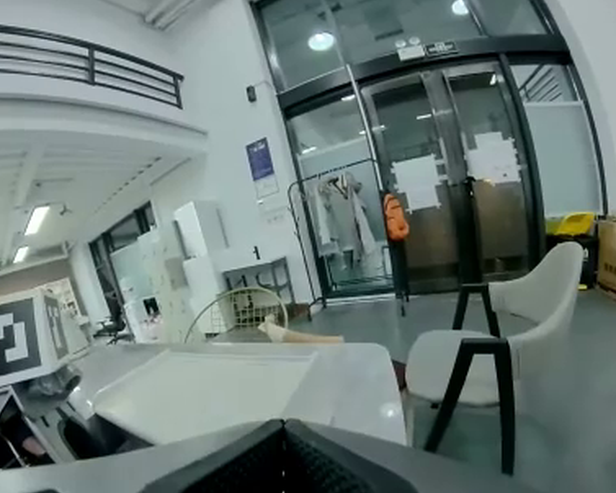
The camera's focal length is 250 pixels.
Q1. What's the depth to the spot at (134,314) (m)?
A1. About 3.70 m.

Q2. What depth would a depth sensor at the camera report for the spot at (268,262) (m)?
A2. 2.73 m, roughly.

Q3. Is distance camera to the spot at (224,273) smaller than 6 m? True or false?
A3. True.

